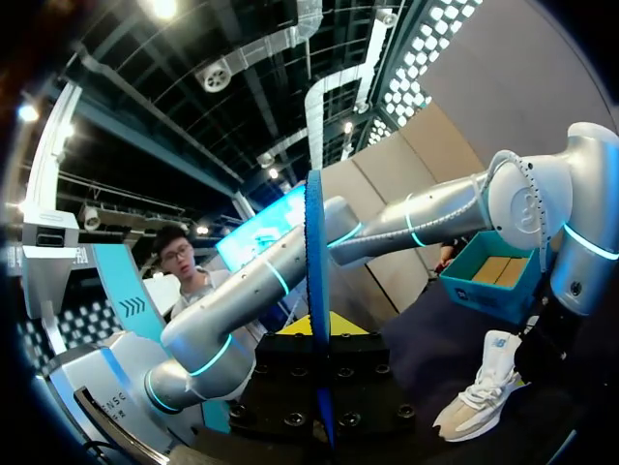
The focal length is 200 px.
the spot at pixel x=486, y=166/the spot at pixel x=149, y=244 farther from lens - The spot at pixel x=149, y=244.
farther from lens, the spot at pixel x=256, y=177 or the spot at pixel x=399, y=137 - The spot at pixel x=256, y=177.
range to the spot at pixel x=238, y=242 - 1.76 metres.
distance from camera to the spot at pixel x=413, y=139 - 2.16 metres.
viewer distance to the spot at pixel x=418, y=266 - 2.19 metres.
